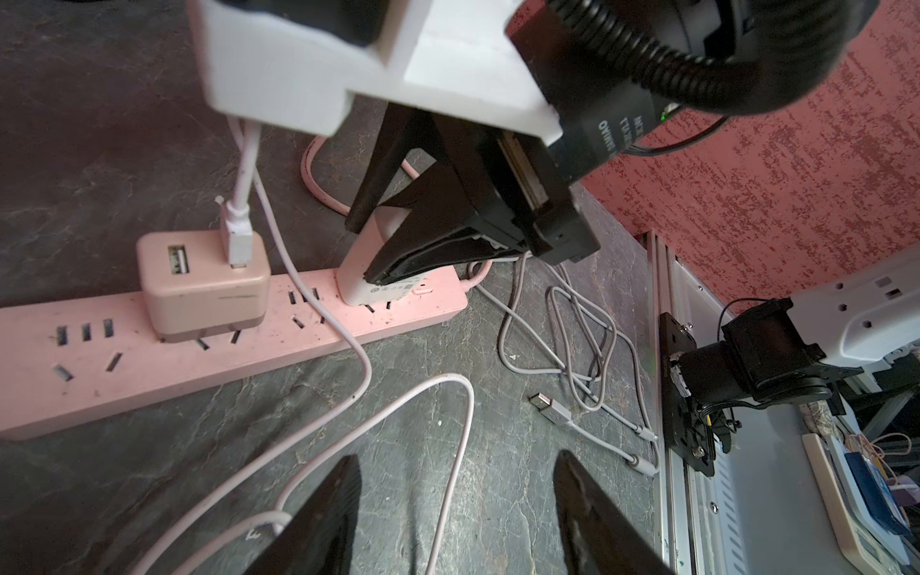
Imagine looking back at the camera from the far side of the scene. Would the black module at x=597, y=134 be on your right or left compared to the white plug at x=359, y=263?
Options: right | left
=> left
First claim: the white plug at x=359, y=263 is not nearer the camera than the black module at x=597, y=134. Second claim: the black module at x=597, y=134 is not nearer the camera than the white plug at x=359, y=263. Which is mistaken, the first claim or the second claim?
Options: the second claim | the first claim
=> the second claim
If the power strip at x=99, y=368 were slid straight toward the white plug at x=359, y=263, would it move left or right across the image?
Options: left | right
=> right
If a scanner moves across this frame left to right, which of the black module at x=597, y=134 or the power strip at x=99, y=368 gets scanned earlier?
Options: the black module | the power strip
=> the power strip
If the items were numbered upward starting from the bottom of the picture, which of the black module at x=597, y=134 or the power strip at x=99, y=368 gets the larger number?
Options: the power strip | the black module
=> the black module
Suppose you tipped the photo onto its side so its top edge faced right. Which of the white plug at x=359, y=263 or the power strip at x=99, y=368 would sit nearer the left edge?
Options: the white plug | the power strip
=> the power strip
